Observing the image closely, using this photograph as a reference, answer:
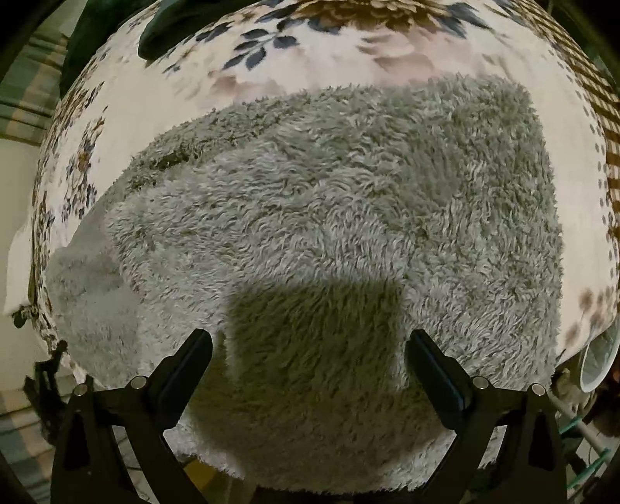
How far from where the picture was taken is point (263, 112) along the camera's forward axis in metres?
0.155

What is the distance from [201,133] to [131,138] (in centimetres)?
17.5

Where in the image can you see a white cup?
(597, 360)

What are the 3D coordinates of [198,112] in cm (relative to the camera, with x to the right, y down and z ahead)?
(-11.4, -15.7, 19.1)

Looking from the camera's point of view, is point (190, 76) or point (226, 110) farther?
point (190, 76)

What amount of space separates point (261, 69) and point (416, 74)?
14.5cm

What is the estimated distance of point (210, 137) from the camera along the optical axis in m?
0.162

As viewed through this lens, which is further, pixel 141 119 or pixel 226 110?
pixel 141 119

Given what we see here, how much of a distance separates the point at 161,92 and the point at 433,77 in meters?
0.320

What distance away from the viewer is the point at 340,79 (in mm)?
155

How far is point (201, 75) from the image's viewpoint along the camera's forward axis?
7.53 inches

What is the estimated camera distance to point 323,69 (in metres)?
0.158

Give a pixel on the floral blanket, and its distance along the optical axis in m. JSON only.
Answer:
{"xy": [154, 97], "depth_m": 0.214}

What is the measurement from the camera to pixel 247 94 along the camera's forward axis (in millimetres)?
176

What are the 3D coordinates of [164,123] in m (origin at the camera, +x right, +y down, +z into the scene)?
(-0.170, -0.165, 0.205)

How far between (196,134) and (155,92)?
7.20 inches

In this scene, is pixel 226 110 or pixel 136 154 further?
pixel 136 154

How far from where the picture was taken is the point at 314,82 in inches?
6.33

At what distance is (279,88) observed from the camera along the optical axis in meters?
0.169
